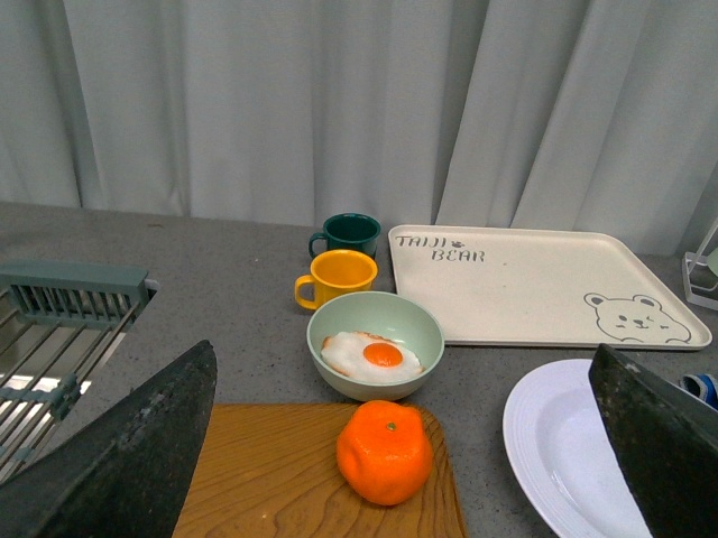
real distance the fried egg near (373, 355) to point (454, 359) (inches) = 4.1
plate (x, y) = (561, 437)
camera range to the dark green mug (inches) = 24.4
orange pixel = (384, 451)
